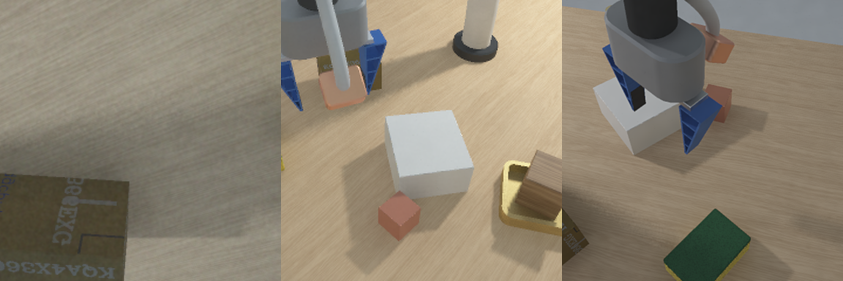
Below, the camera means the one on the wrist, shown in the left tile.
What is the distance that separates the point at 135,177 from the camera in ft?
0.852

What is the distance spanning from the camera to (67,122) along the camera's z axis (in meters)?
0.233

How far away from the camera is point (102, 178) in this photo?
262mm

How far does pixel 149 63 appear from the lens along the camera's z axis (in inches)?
8.11

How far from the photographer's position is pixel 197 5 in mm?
185

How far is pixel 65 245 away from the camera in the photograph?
0.736 ft

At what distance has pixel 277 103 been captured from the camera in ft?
0.717
